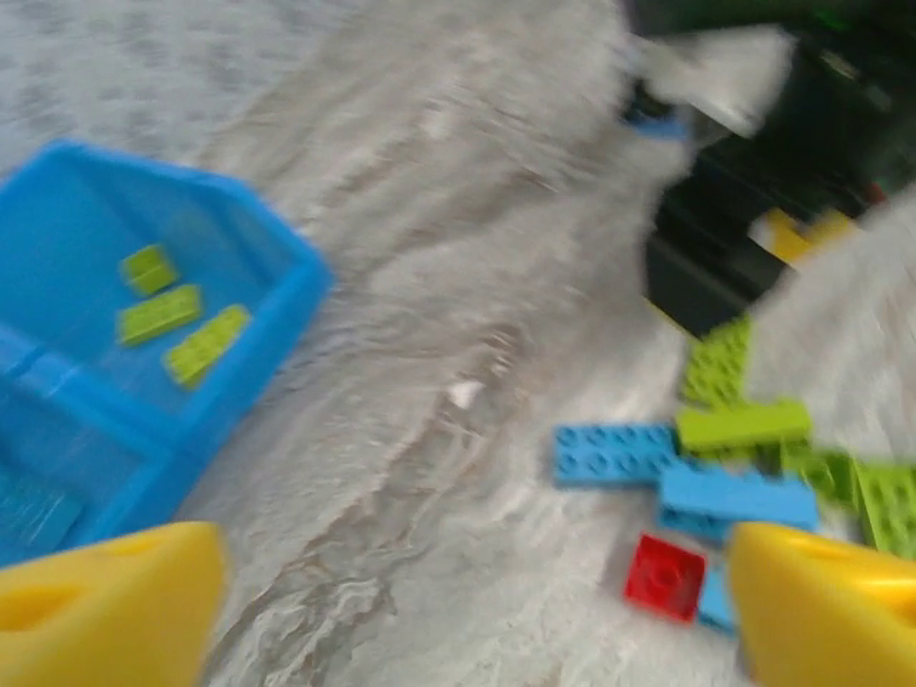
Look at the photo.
Sideways and up-down adjustment to point the claw at the red lego located at (666, 571), in m? Return JSON. Count right and up as positive. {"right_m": 0.093, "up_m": -0.141}
How far is the blue lego located at (593, 454) displaced sideways from the gripper fingers, in m? Return JSON. Use signs: + is right. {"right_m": 0.065}
By how much should the gripper move forward to bring its tips level with the red lego located at (666, 571), in m? Return JSON. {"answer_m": 0.126}
